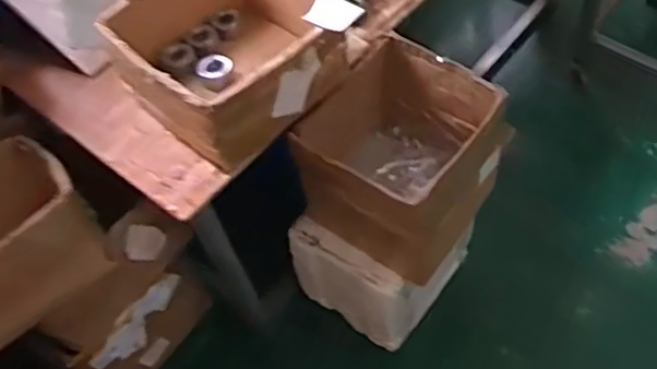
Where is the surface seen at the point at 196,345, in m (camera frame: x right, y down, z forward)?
(-0.297, 0.373, 1.644)

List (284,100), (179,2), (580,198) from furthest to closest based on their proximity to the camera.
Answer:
(580,198) → (179,2) → (284,100)

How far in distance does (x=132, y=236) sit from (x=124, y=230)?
0.057ft

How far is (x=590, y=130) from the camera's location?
1.94 meters

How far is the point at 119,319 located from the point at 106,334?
0.04 metres

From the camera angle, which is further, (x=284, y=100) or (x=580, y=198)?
(x=580, y=198)

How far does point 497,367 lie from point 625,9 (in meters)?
1.34

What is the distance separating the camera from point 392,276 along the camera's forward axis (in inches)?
55.13

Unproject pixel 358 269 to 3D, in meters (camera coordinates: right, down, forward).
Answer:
(0.072, 0.176, 1.420)

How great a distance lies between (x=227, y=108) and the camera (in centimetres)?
104.8

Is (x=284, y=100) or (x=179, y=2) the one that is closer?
(x=284, y=100)

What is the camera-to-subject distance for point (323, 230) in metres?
1.43

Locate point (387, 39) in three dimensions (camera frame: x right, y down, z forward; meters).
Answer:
(0.124, -0.293, 1.296)

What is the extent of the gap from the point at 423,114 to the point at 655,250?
2.423 ft

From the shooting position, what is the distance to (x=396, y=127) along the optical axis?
1.49m

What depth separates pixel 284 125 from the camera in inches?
45.83

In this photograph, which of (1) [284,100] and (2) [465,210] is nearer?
(1) [284,100]

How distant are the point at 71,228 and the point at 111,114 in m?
0.26

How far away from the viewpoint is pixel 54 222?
3.656 ft

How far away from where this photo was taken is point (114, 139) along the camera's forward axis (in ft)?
4.20

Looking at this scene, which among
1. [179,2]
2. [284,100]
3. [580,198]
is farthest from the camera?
[580,198]

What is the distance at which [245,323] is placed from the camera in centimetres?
168.1

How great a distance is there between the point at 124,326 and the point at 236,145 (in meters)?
0.50
